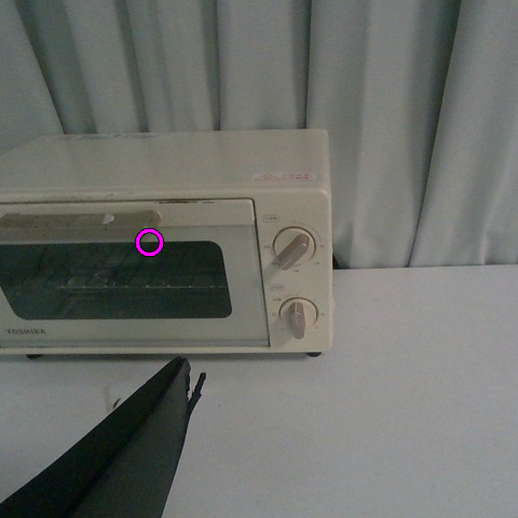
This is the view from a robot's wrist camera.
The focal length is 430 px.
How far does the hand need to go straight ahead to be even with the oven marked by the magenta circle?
~26.1 centimeters
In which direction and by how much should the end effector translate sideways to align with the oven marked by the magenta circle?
Left: 15.2 centimeters
